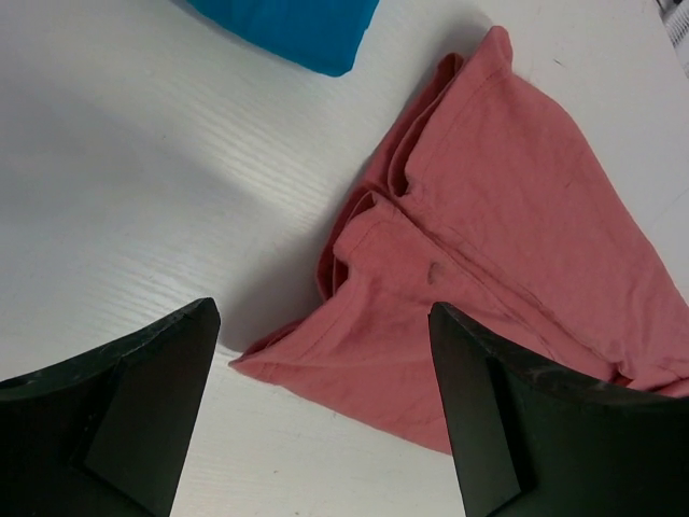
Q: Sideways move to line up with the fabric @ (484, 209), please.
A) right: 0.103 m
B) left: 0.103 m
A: A
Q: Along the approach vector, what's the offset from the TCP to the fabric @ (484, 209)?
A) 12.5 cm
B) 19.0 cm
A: A
